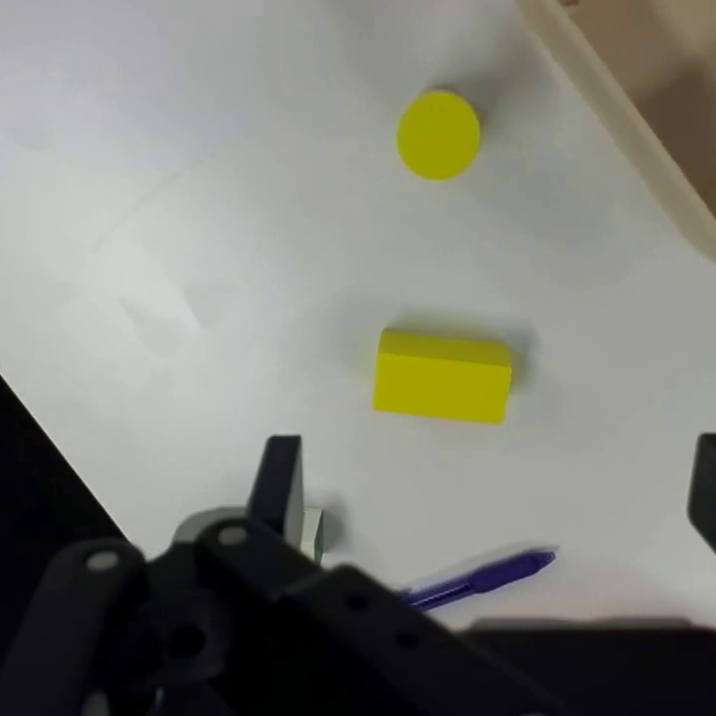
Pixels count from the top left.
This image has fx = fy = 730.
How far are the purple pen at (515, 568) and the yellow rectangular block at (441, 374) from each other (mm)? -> ~129 millimetres
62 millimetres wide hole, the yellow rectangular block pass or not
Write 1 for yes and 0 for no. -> 1
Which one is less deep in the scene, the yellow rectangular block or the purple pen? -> the yellow rectangular block
